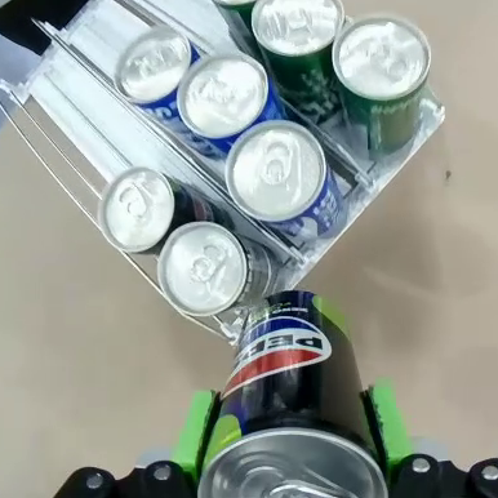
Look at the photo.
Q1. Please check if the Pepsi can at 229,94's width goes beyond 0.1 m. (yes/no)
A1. no

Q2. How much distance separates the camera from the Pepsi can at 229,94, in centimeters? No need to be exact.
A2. 24 cm

